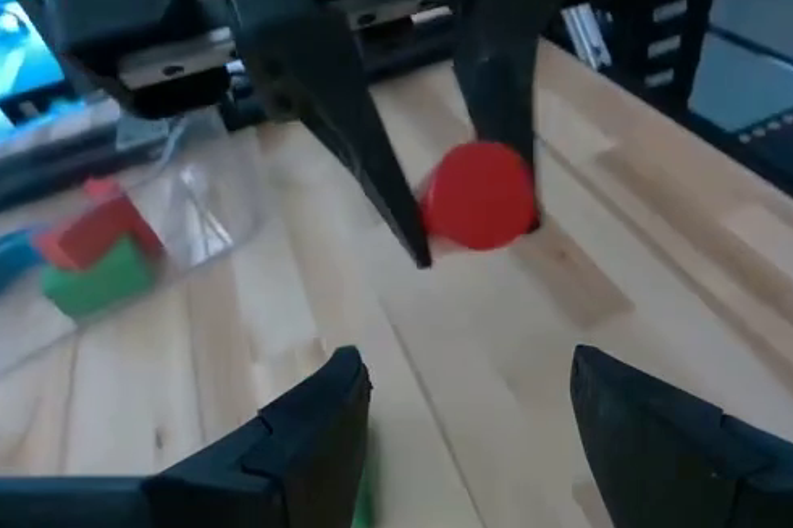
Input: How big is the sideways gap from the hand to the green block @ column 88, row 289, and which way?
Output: 24.0 cm left
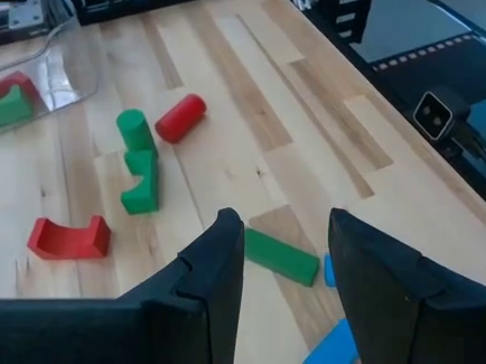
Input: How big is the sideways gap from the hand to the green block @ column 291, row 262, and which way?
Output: 2.4 cm right
